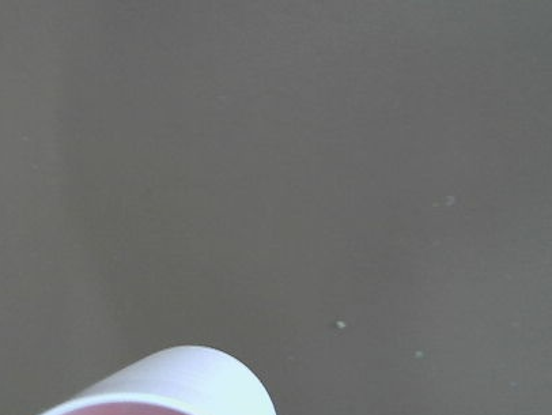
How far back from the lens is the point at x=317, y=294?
257 millimetres

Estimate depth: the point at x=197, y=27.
256 millimetres

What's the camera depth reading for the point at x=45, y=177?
268 millimetres

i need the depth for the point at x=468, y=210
248 millimetres

